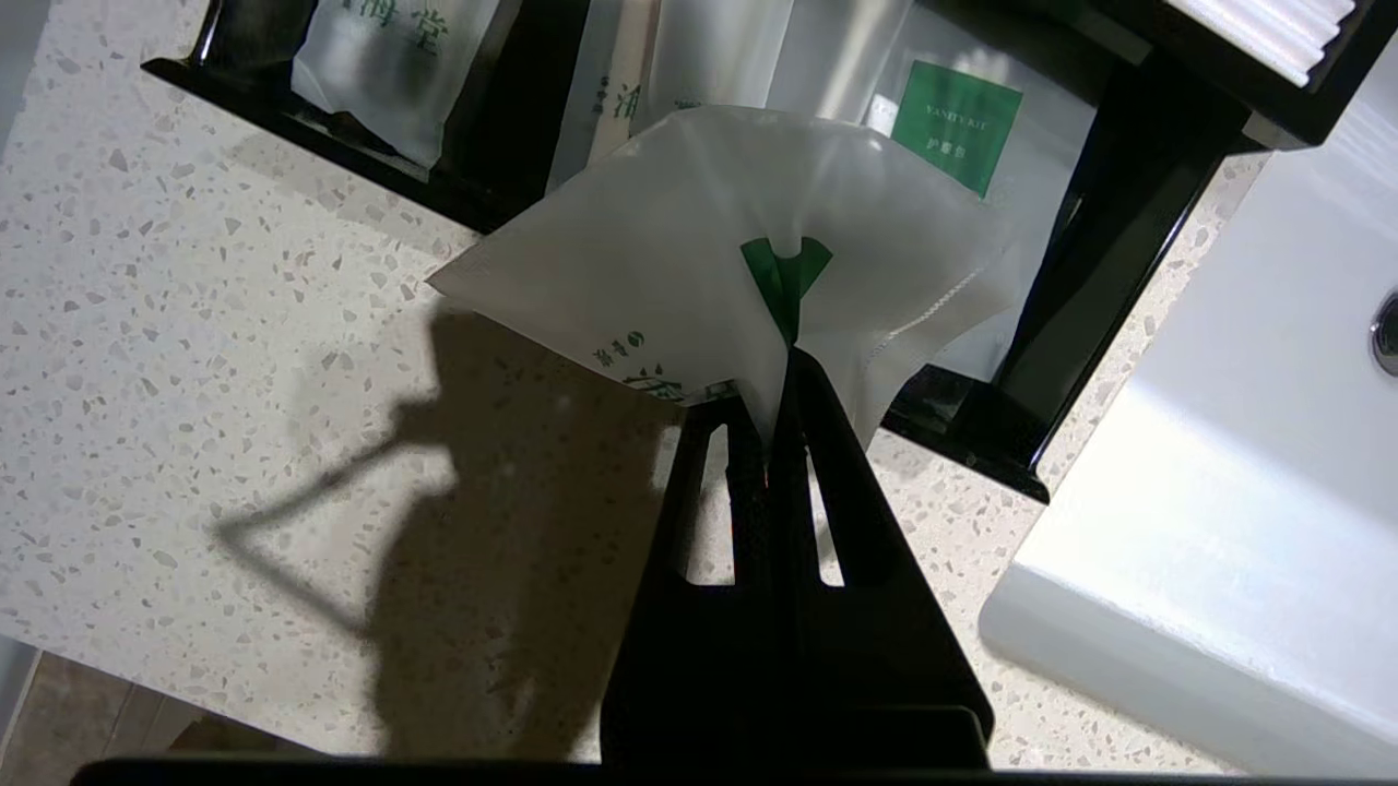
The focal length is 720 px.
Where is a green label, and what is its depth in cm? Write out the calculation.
Pixel: (958, 107)
Endpoints: (900, 108), (1003, 145)
Apparent size = √((1003 - 900)² + (145 - 108)²) = 109 px
Physical size ≈ 2.8 cm
Distance = focal length · physical size / apparent size = 720 · 2.8 / 109 = 18.5 cm
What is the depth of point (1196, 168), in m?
0.16
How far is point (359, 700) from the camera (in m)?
0.23
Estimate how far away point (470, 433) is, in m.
0.21
